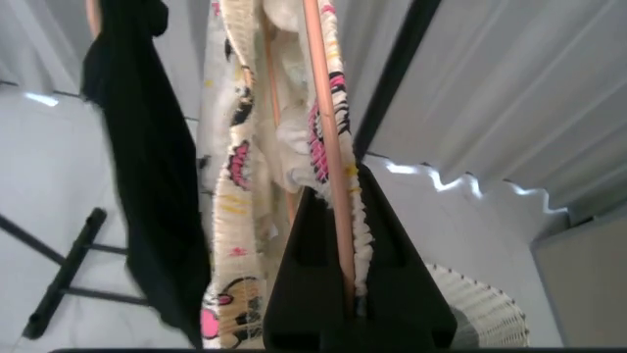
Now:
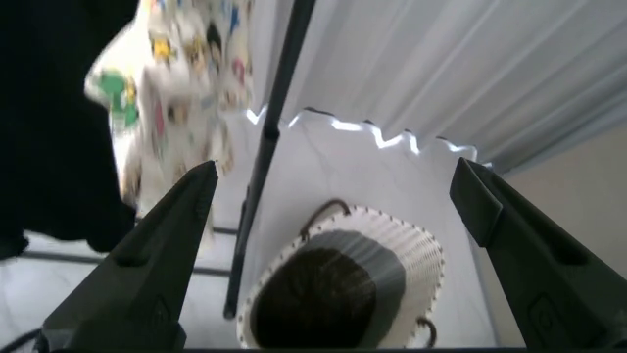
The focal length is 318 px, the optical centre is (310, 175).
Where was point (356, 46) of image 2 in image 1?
[414, 91]
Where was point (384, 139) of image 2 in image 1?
[443, 182]
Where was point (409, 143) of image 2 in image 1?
[470, 186]
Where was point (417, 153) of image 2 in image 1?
[480, 197]
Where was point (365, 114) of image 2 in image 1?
[423, 157]
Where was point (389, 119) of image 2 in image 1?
[448, 162]
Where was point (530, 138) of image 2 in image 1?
[616, 182]
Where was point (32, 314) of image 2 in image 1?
out of view
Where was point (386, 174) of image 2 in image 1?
[446, 219]
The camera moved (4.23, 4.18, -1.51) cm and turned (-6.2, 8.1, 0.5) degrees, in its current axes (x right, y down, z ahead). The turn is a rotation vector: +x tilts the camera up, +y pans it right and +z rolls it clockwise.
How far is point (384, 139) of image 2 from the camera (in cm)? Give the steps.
Same point in image 1: (443, 182)
Lens distortion: small
With the camera's turn undone = (443, 182) rotated by (6.2, -8.1, -0.5) degrees = (393, 147)
Shift in x = 393 - 384 = 9 px, too small to triangulate
Estimated depth ≈ 150.0 cm
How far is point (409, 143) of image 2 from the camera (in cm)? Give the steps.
Same point in image 1: (470, 186)
Lens distortion: small
With the camera's turn undone = (470, 186) rotated by (6.2, -8.1, -0.5) degrees = (417, 151)
Shift in x = 417 - 409 = 8 px, too small to triangulate
Estimated depth ≈ 153.3 cm
